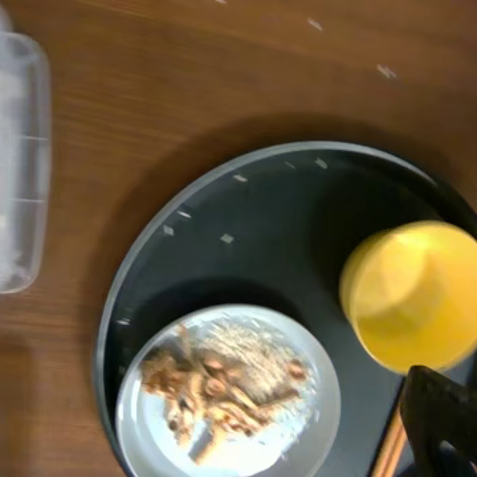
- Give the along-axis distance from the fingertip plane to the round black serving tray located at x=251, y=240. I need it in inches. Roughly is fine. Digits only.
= 10
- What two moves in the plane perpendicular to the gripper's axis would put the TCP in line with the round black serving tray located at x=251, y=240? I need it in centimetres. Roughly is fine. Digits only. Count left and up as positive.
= -4, -9
